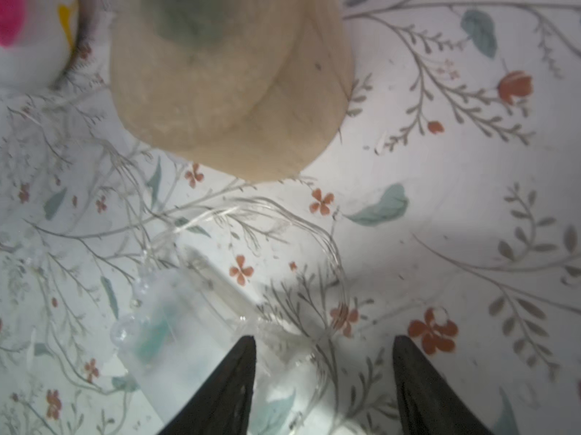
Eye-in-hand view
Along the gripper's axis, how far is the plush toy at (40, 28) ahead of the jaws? 0.140 m
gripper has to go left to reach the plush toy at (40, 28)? yes
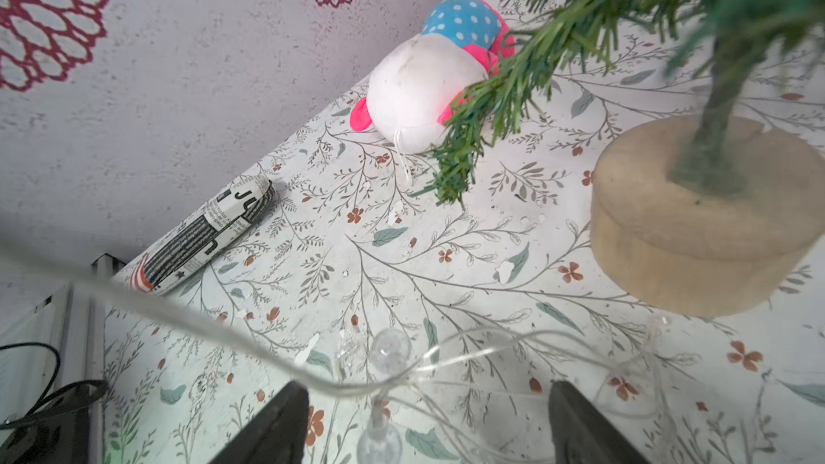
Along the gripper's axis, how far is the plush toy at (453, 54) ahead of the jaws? 0.270 m
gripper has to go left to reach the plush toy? no
